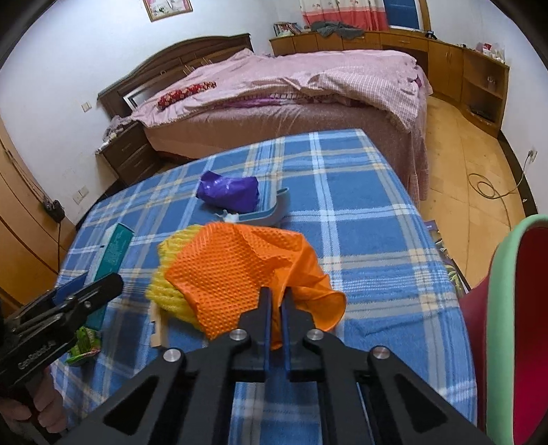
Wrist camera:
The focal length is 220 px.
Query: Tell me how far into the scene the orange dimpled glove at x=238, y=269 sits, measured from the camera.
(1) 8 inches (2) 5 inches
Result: (2)
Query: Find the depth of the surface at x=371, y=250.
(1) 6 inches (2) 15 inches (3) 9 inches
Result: (1)
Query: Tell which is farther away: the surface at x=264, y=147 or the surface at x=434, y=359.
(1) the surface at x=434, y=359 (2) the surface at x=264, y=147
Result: (2)
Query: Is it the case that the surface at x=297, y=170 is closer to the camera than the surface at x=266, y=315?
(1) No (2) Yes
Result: (1)
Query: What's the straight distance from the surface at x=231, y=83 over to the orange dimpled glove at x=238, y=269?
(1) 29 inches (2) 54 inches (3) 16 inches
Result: (2)
